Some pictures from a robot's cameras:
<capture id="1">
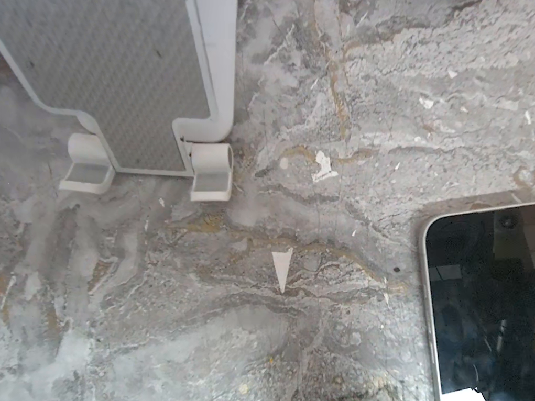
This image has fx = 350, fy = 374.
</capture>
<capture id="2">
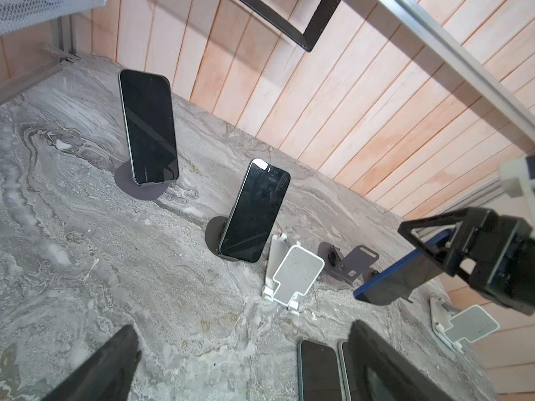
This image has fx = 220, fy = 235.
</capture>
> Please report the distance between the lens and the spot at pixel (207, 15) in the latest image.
Approximately 48.0 cm.
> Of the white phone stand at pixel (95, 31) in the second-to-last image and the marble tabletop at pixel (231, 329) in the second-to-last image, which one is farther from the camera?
The marble tabletop.
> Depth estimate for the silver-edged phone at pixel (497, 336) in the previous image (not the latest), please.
Approximately 14.7 cm.
